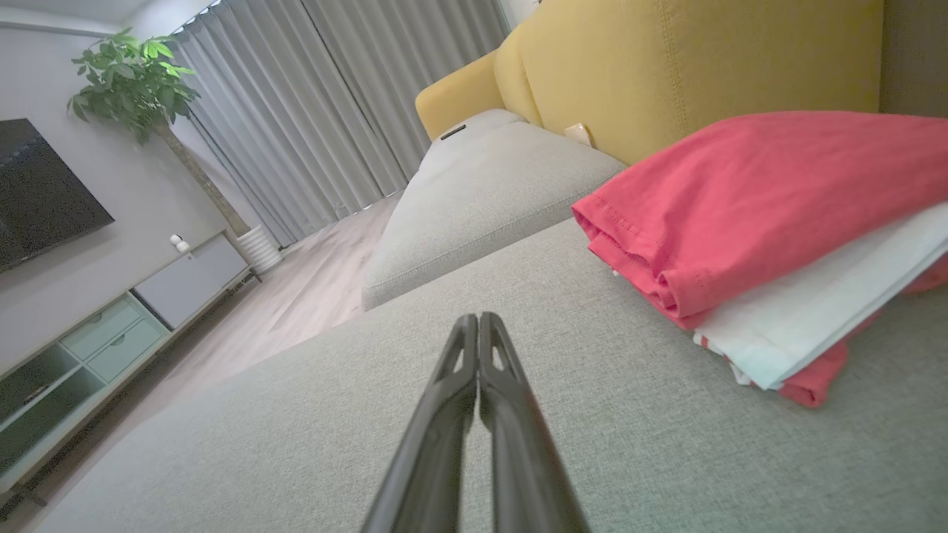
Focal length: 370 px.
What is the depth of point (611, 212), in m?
0.240
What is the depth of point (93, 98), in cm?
237.6
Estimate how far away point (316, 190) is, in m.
3.709
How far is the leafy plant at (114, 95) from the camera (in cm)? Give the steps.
Physical size ~ 77.3 cm
Edge pixels: (78, 117), (173, 61)
Size in the image = sqrt((173 - 78)**2 + (117 - 61)**2) = 110 px
Distance = focal length * physical size / size in the image = 370 * 77.3 / 110 = 260.0 cm
